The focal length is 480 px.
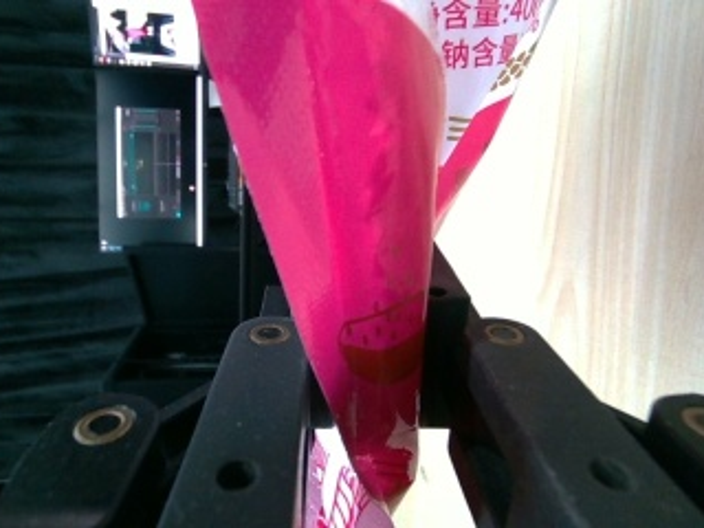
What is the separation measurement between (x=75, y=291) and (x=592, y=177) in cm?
356.7

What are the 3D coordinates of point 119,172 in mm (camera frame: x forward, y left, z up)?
(2974, 1489, 585)

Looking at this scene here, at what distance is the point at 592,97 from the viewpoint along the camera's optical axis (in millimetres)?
217

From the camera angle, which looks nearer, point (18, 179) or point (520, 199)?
point (520, 199)

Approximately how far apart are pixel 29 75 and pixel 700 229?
12.582 ft

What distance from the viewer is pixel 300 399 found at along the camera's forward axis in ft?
0.207

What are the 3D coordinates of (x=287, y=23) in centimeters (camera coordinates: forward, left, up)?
(4.9, 0.7, 2.5)

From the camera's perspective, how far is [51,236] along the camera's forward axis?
310.1 centimetres

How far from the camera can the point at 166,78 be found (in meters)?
3.047

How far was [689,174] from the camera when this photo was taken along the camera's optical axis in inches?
6.81

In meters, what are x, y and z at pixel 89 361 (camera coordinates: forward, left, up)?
(3.210, 1.829, -0.681)

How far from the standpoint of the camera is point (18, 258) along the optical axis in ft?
10.050

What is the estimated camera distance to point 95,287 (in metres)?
3.187

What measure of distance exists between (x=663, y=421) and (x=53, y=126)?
3.759m

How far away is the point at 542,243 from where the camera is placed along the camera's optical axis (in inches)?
9.90

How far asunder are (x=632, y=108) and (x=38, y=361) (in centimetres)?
378.7

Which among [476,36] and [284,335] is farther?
[476,36]

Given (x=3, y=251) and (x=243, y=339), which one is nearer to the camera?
(x=243, y=339)

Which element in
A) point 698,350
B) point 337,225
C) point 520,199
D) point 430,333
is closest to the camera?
point 337,225

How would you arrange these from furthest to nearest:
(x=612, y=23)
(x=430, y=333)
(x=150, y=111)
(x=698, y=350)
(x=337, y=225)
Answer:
(x=150, y=111) > (x=612, y=23) > (x=698, y=350) > (x=430, y=333) > (x=337, y=225)

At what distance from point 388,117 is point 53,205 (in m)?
3.667

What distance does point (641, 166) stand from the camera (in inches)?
7.56

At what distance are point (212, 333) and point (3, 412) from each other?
5.274 feet
